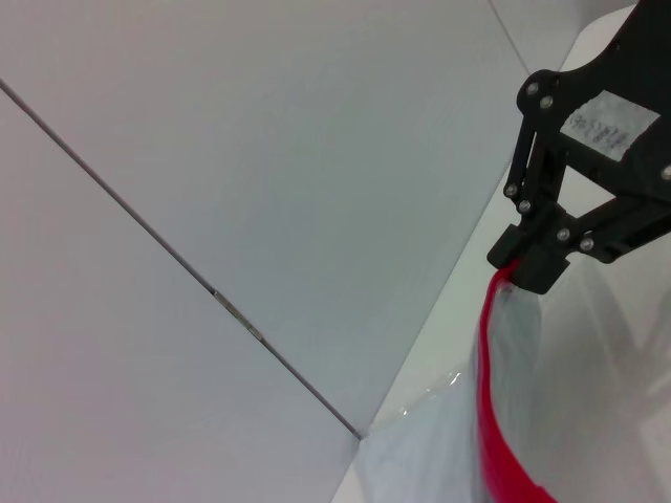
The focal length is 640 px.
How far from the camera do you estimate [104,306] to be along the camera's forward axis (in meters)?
0.339

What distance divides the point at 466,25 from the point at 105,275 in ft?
1.277

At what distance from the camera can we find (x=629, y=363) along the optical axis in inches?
14.18

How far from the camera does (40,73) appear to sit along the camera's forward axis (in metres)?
0.324

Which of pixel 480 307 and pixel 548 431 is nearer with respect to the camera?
pixel 548 431

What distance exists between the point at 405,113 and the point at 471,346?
188mm

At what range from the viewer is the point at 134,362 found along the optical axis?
34.8cm

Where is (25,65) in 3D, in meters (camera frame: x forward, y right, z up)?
(0.319, -0.150, 0.094)

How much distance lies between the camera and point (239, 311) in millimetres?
393

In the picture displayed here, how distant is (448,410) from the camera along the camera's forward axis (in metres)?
0.418

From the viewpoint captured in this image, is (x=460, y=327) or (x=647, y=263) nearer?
(x=647, y=263)

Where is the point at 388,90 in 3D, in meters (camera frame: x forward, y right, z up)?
(0.491, 0.046, 0.126)

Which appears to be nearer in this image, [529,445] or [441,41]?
[529,445]

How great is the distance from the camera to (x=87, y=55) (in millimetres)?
339

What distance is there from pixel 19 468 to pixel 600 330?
1.073 feet

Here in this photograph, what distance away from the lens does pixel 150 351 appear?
354 millimetres

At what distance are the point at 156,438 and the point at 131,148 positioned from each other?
0.160m
